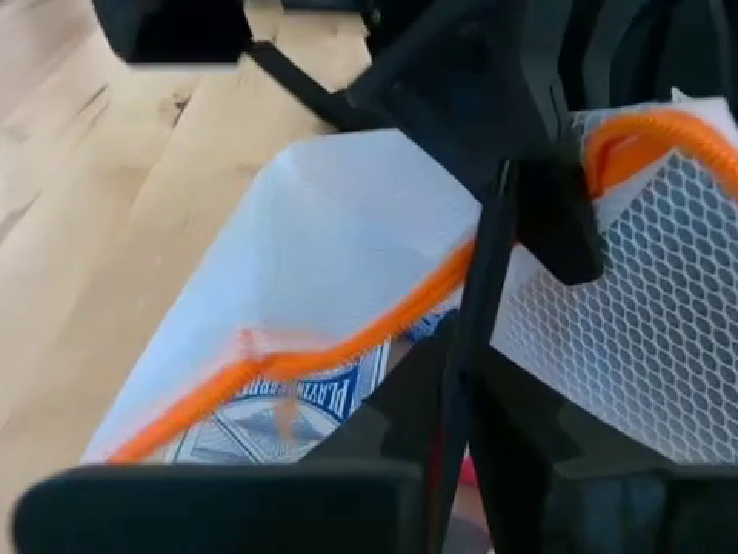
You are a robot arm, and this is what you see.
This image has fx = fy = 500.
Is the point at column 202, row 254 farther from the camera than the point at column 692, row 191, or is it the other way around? the point at column 202, row 254
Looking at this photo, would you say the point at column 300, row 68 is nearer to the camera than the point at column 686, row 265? no
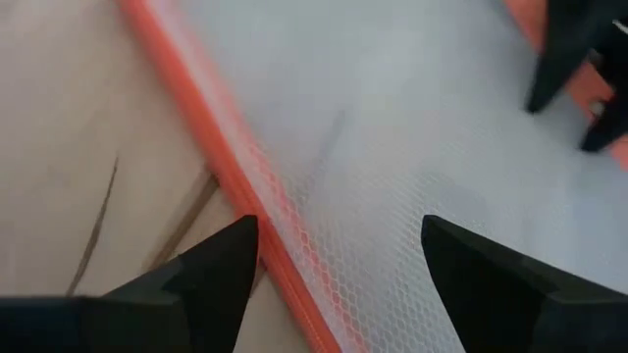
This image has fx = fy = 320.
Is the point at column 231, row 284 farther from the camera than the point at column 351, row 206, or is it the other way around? the point at column 351, row 206
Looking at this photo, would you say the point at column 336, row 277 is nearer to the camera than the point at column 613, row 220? yes
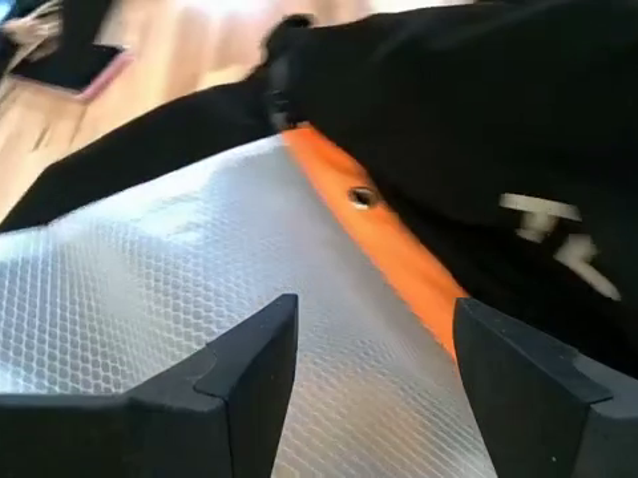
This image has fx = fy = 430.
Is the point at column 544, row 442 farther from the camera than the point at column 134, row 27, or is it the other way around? the point at column 134, row 27
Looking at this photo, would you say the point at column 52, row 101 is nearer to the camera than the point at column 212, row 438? no
